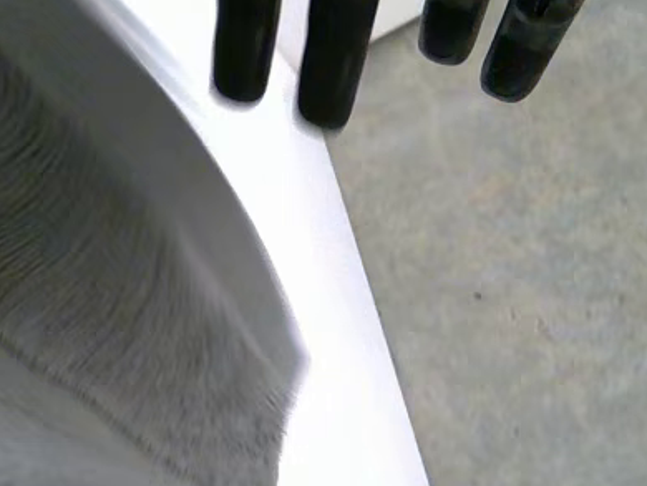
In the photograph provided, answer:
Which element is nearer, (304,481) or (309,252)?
(304,481)

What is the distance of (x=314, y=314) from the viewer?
1.723ft

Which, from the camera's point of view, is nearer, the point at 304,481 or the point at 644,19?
the point at 304,481

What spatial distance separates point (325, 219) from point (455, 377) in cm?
19.4

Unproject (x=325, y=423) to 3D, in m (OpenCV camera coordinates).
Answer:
(0.001, 0.127, 0.462)

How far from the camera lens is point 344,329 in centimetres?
57.1

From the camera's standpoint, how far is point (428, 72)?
0.783m

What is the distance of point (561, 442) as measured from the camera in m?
0.570

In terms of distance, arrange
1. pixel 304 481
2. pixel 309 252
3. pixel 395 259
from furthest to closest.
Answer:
1. pixel 395 259
2. pixel 309 252
3. pixel 304 481

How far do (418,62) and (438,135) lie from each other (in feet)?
0.361

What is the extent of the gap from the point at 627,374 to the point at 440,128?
1.044ft

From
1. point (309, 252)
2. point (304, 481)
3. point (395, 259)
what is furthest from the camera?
point (395, 259)

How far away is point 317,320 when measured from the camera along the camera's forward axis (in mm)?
526

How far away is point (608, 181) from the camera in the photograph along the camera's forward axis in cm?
64.3

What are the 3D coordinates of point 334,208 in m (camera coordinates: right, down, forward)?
(0.010, -0.037, 0.700)

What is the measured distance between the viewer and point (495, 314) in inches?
25.00

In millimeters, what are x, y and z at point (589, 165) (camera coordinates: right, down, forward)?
(253, -75, 657)

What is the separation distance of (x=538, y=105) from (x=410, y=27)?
0.659 ft

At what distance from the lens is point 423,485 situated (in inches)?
22.86

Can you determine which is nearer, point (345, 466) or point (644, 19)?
point (345, 466)

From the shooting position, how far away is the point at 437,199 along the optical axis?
0.711 meters

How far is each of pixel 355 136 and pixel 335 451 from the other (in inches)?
16.97

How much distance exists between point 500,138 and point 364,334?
10.26 inches
